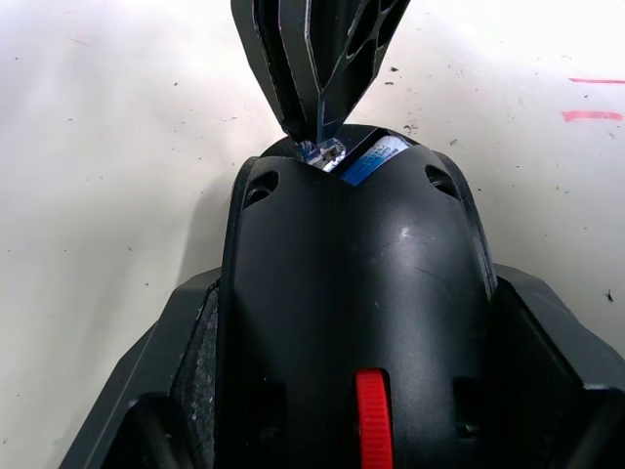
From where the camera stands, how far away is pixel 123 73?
154 mm

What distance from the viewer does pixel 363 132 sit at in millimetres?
95

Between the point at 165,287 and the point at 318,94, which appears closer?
the point at 318,94

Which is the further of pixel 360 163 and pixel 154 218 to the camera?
pixel 154 218

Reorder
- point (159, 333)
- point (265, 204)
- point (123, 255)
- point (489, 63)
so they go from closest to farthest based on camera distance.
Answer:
point (159, 333) < point (265, 204) < point (123, 255) < point (489, 63)

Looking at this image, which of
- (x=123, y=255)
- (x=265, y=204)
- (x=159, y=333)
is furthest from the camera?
(x=123, y=255)

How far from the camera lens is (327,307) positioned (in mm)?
74

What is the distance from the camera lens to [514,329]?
71 millimetres

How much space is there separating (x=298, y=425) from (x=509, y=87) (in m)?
0.145

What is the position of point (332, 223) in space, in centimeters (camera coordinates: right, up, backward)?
(0.4, 0.3, -8.2)

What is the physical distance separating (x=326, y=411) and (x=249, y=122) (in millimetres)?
104

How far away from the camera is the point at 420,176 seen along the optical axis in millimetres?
90

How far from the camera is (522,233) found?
0.368ft

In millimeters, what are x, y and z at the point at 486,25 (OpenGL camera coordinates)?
(78, 93, -167)

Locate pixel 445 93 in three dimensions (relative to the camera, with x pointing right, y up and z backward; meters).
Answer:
(0.051, 0.055, -0.146)

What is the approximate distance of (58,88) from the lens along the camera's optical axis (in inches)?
5.95

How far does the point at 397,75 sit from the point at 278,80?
3.32 inches

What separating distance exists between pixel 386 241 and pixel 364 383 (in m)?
0.028

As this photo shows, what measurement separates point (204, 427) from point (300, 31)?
7.1cm

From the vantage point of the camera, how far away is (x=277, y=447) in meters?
0.065

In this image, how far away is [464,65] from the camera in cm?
15.4

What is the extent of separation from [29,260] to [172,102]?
7.3 cm

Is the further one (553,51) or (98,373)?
(553,51)
